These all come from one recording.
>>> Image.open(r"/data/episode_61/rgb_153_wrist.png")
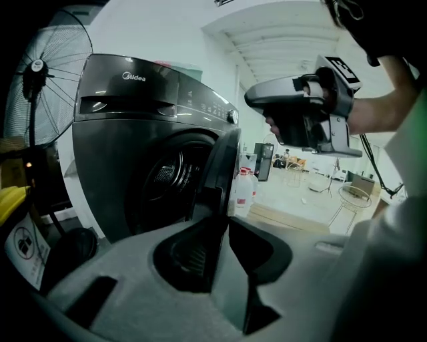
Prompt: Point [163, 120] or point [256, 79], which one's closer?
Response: Point [163, 120].

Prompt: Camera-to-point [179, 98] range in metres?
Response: 0.201 m.

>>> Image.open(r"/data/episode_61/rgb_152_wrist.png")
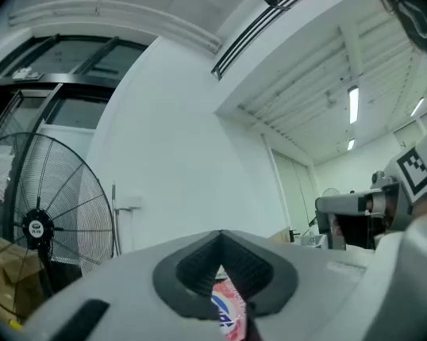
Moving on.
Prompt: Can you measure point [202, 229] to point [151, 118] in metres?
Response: 1.061 m.

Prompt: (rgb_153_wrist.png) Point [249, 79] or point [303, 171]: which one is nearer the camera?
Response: Point [249, 79].

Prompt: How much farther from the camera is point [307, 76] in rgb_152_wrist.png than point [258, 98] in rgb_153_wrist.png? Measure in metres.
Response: 1.072 m.

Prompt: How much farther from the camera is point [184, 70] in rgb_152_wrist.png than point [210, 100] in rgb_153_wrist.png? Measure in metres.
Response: 1.283 m.

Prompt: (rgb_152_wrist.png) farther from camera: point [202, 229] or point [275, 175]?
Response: Point [275, 175].

